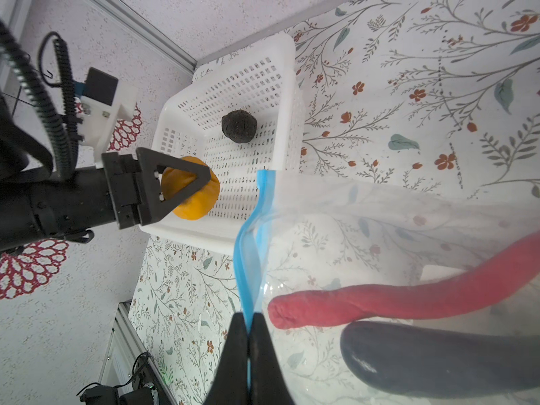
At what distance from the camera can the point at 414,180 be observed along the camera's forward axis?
0.856ft

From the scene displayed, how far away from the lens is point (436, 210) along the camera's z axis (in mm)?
241

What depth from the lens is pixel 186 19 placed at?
53.0 cm

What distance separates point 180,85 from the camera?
694 mm

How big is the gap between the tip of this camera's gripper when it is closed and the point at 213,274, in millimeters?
358

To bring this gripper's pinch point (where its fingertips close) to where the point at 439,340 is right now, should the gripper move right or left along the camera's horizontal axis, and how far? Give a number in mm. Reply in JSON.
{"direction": "right", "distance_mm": 134}

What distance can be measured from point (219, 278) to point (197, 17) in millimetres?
563

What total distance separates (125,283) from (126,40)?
2.149 ft

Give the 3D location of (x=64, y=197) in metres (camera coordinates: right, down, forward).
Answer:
(-0.177, -0.004, 0.178)

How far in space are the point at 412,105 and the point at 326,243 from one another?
0.590ft

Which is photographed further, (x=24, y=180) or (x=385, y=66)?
(x=385, y=66)

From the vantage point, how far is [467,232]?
22.6cm

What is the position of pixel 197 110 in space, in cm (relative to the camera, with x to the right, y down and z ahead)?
(-15.5, -18.3, 46.1)

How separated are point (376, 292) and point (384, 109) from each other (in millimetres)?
205

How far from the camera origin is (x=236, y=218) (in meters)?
0.413

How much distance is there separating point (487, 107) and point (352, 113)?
130mm

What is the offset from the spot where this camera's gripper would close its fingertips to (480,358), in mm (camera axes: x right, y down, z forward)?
(151, 50, 74)

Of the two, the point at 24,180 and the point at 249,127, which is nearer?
the point at 24,180

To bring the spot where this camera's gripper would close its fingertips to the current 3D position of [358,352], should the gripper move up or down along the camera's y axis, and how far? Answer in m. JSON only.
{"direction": "down", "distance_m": 0.068}

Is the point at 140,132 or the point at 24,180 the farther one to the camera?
the point at 140,132

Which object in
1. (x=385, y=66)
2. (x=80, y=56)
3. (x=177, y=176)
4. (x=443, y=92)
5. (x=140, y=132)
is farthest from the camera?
(x=140, y=132)

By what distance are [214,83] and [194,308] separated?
39.9cm

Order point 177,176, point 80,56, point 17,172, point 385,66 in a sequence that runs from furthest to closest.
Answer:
point 80,56, point 385,66, point 177,176, point 17,172

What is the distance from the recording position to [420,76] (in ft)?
0.905

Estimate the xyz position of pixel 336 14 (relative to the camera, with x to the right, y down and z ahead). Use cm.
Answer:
(10.4, -28.1, 36.5)

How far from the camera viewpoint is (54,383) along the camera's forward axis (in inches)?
22.45

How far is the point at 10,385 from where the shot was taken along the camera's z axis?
1.648 ft
